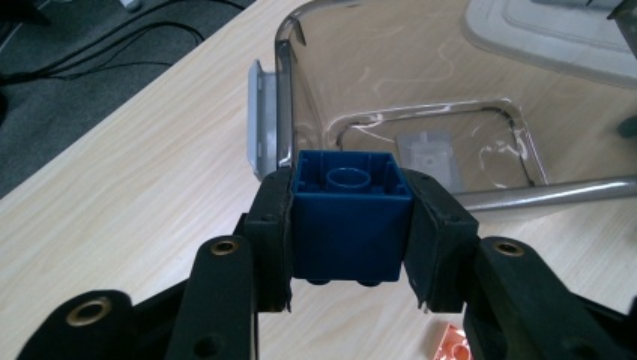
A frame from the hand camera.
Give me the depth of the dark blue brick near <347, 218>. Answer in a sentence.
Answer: Along the camera's viewing axis, the dark blue brick near <347, 218> is 91 mm out.
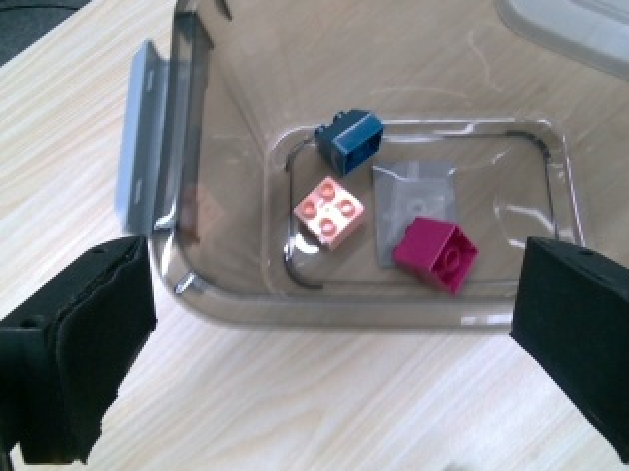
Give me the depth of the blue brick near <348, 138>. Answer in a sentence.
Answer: Along the camera's viewing axis, the blue brick near <348, 138> is 263 mm out.
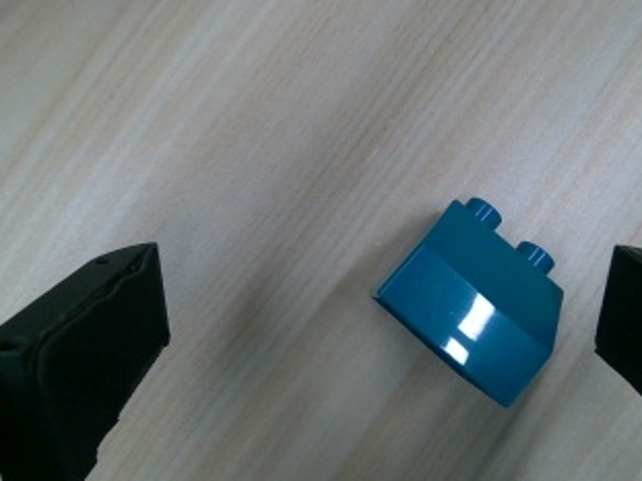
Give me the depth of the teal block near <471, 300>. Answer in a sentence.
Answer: Along the camera's viewing axis, the teal block near <471, 300> is 82 mm out.
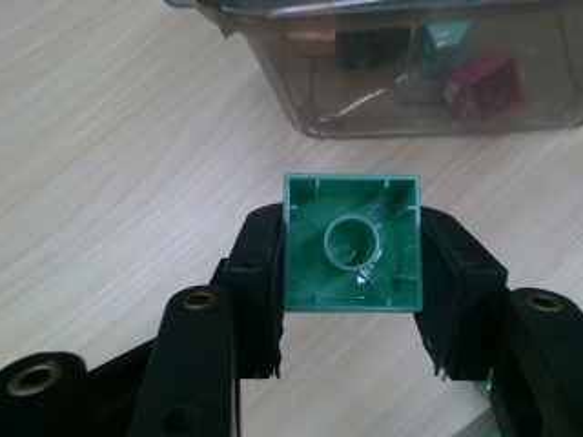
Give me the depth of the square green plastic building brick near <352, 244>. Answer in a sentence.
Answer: Along the camera's viewing axis, the square green plastic building brick near <352, 244> is 98 mm out.
